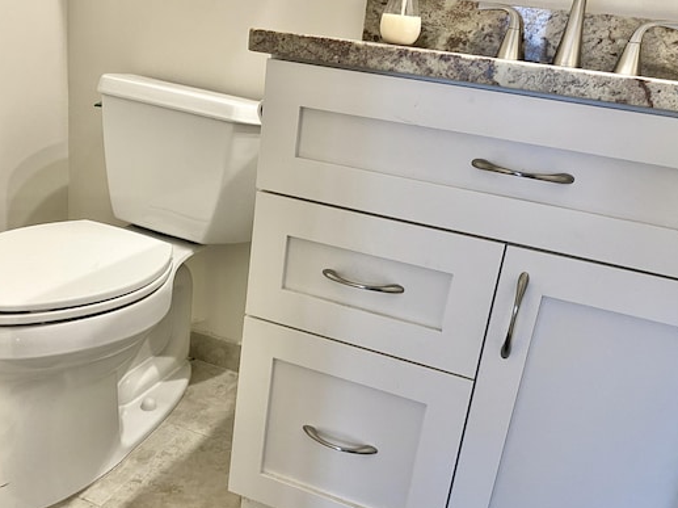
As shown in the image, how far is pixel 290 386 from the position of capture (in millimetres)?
1132

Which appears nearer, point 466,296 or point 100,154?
point 466,296

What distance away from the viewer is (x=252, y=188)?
1491mm

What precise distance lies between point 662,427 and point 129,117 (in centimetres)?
120

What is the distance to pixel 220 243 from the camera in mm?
1577

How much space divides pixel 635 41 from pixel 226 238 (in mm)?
936

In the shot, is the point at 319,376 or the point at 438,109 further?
the point at 319,376

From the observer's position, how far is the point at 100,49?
5.56 feet

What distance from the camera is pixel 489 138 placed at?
92cm

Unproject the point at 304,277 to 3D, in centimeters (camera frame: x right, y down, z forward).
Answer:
(-6, 4, 107)

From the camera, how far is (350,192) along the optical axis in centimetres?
100

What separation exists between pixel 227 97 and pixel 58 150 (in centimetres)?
61

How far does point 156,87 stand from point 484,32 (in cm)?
70

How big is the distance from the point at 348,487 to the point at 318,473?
0.19ft

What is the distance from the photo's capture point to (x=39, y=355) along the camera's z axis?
1099 mm

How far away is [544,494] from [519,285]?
1.13 feet

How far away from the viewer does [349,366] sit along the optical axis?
42.2 inches

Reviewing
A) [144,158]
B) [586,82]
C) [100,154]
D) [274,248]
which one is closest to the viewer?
[586,82]

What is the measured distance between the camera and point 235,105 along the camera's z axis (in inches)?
54.6

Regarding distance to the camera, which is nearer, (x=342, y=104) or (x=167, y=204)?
(x=342, y=104)

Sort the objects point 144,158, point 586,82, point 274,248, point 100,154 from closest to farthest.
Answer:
point 586,82, point 274,248, point 144,158, point 100,154

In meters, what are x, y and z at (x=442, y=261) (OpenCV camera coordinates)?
(0.15, 0.01, 0.97)

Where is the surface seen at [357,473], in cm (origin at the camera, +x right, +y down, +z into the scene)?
(3, 38, 113)
